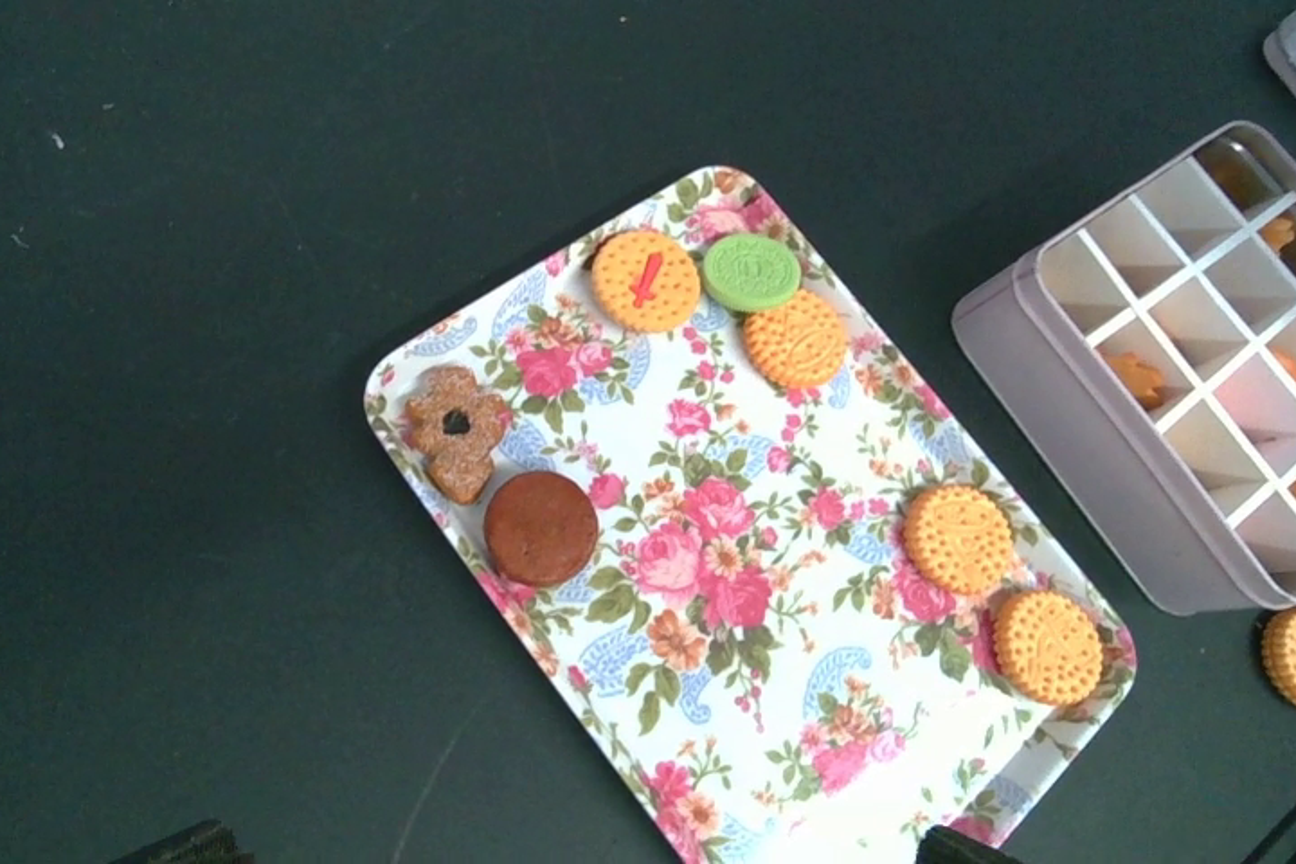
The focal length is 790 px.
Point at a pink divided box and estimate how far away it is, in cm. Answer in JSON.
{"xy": [1172, 283], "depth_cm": 35.3}
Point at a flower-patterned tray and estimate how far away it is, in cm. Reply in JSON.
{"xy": [774, 674], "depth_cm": 31.6}
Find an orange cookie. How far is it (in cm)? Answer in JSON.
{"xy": [647, 287], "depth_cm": 33.9}
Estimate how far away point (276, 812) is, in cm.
27.2
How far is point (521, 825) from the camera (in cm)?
28.6
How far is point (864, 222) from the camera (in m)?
0.393
